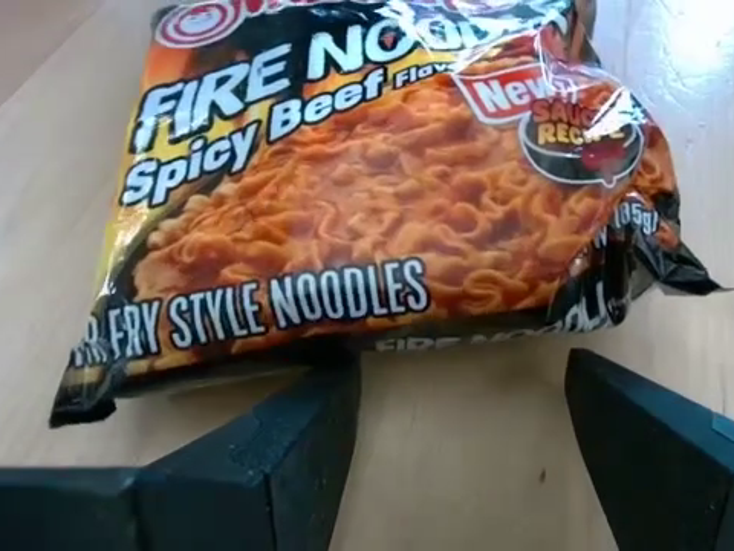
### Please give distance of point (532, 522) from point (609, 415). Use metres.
0.032 metres

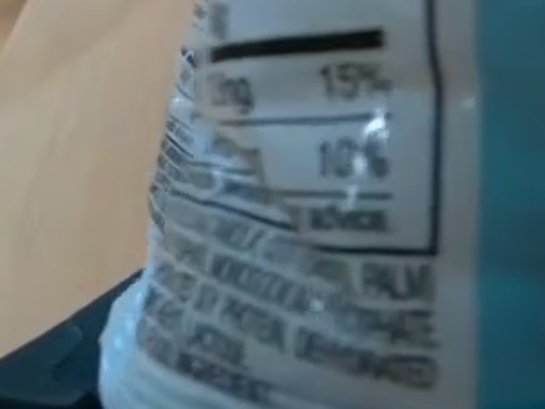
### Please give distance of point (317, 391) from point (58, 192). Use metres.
0.224 metres

